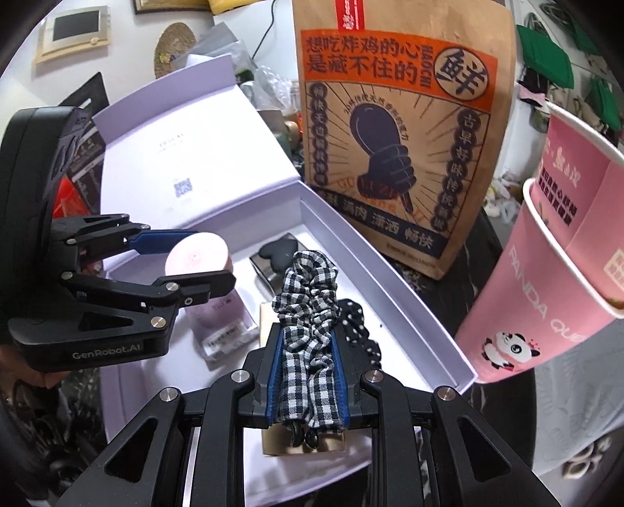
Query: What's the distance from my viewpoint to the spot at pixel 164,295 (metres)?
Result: 0.102
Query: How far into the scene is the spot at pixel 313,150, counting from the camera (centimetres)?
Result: 19.5
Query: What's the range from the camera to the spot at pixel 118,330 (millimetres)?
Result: 72
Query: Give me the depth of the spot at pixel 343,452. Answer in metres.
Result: 0.121
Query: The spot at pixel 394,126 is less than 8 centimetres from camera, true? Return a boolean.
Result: false
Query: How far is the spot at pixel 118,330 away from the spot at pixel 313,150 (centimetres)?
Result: 19.5
